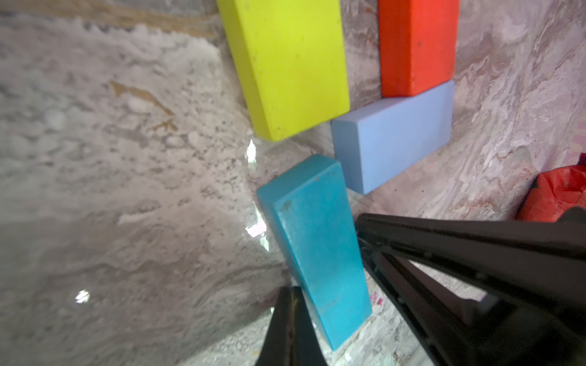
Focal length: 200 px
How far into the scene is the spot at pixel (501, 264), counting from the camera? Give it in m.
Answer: Its depth is about 0.063m.
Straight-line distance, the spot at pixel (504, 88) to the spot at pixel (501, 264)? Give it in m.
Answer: ~0.155m
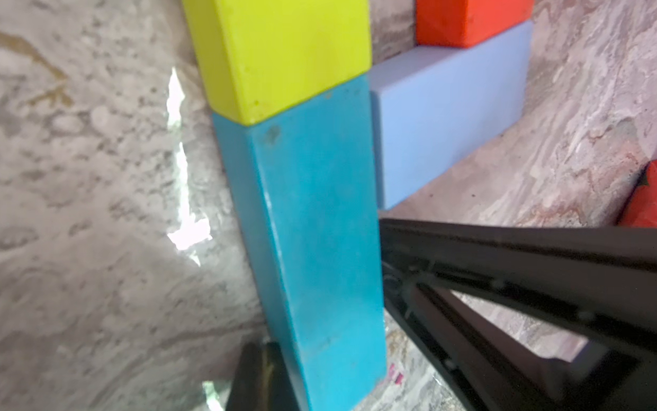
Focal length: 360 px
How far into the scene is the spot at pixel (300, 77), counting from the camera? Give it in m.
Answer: Its depth is about 0.059m.
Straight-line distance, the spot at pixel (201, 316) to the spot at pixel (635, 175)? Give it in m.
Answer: ~0.350m
